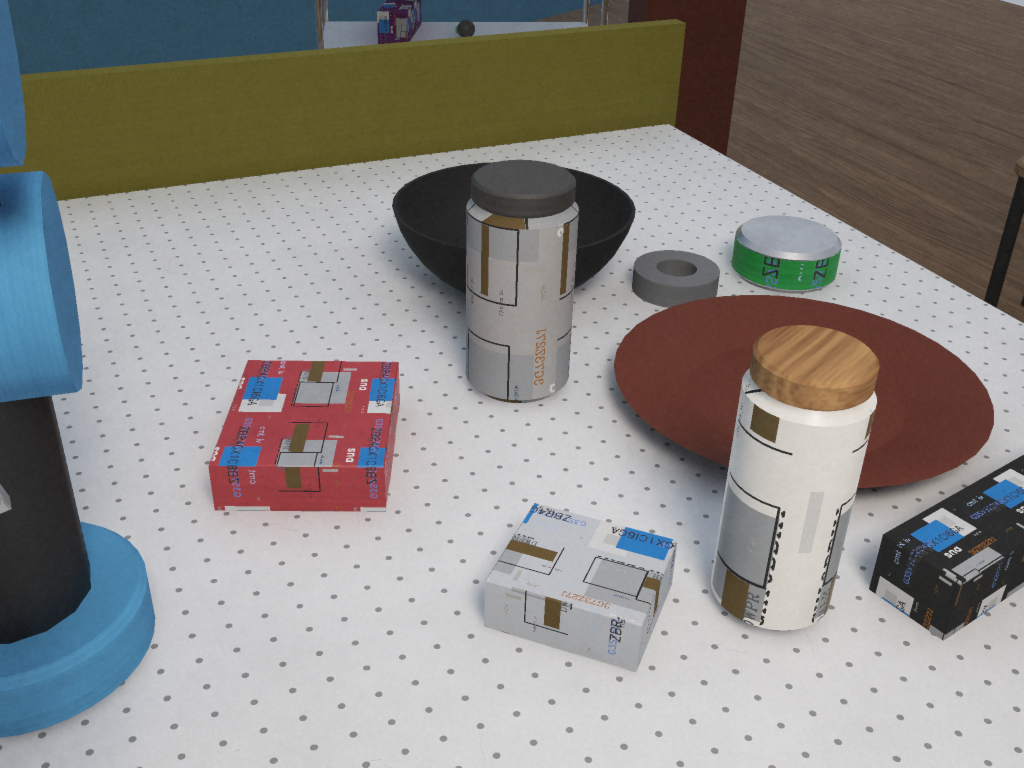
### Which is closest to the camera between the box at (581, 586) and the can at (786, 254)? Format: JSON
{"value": "box"}

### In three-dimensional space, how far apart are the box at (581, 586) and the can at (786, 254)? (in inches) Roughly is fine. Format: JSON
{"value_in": 17}

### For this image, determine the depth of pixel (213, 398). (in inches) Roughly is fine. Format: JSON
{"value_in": 28}

